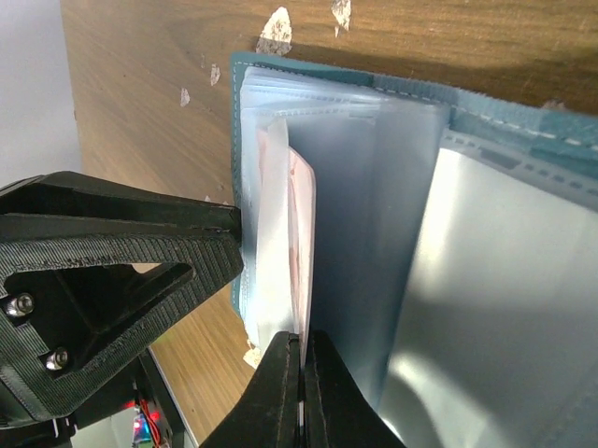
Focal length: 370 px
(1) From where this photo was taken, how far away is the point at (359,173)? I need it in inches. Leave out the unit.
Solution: 3.2
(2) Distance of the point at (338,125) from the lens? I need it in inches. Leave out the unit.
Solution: 3.2
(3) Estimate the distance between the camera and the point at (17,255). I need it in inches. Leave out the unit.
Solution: 3.8
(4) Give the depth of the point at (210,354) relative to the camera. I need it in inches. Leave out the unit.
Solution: 8.2
